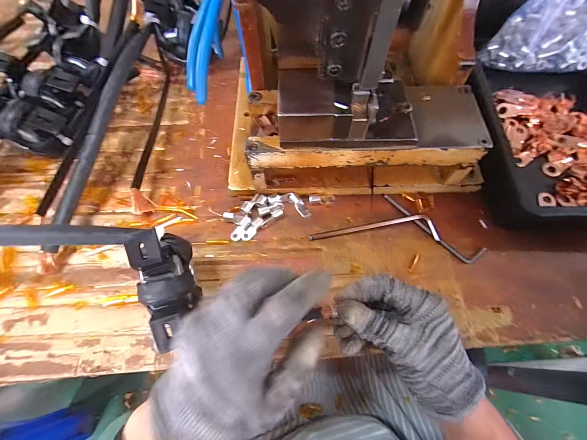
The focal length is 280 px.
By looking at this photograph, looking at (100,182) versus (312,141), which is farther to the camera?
(100,182)

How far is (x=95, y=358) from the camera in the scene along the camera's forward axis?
26.5 cm

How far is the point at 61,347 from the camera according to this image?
270 mm

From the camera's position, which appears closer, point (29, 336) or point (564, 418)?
point (29, 336)

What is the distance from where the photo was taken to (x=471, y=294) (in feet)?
0.955

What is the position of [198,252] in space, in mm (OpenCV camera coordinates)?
(-109, 37, 314)

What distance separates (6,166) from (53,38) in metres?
0.179

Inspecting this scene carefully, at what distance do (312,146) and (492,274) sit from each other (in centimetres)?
23.9

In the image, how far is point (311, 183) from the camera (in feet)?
1.107

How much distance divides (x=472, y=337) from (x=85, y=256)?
1.389ft

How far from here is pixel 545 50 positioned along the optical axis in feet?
1.309

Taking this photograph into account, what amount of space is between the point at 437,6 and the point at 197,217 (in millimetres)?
387

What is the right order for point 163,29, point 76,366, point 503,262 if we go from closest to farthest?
point 76,366
point 503,262
point 163,29

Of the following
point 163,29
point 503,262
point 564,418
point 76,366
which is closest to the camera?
point 76,366

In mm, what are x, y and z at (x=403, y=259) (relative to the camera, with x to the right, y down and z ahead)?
(123, 44, 308)

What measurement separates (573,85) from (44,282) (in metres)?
0.748

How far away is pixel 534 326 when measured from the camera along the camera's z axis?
0.904 ft

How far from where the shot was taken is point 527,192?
34.3 cm

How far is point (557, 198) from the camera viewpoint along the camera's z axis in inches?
13.06

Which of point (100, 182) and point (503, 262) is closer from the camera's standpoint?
point (503, 262)

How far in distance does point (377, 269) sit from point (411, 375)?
11.7cm

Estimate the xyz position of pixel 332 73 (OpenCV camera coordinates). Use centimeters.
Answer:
(2.6, -9.8, 18.7)

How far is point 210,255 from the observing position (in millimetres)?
313
